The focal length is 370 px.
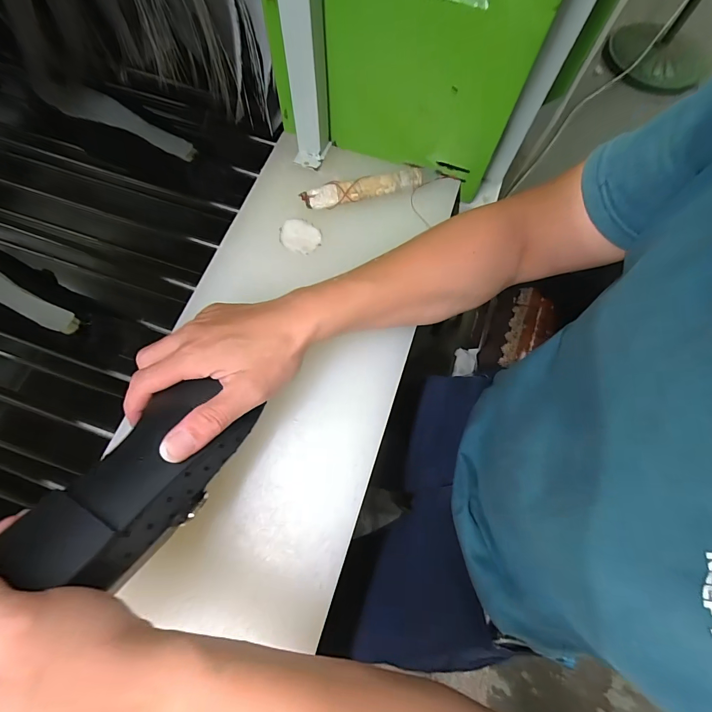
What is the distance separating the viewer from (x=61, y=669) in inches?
6.64

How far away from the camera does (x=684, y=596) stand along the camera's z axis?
191 mm

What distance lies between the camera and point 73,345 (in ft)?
1.472

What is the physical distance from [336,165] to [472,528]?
1.527 feet

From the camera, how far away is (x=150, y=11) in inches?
15.80

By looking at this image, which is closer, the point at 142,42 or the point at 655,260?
the point at 655,260

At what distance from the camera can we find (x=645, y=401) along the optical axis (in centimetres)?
23.3

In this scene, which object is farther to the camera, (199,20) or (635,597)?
(199,20)

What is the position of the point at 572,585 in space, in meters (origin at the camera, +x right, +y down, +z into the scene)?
(0.160, 0.170, 0.271)

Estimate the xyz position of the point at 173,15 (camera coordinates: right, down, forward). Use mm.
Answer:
(-201, -374, 402)

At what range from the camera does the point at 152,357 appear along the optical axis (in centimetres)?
29.8

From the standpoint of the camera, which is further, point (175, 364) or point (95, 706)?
point (175, 364)

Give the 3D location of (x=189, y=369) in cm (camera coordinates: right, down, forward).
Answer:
(-12.7, 1.0, 28.0)

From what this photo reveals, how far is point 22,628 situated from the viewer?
6.45 inches

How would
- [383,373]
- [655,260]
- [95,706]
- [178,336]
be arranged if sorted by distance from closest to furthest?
[95,706] < [655,260] < [178,336] < [383,373]

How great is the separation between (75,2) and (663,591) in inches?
29.66

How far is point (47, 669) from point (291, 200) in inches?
16.77

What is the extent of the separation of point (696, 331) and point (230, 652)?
1.065 ft

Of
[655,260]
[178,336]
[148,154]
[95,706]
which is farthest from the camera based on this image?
[148,154]

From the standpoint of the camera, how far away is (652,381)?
0.748ft

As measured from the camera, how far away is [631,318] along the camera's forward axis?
0.820 ft

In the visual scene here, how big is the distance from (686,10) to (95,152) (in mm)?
2198

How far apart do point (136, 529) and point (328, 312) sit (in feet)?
0.653
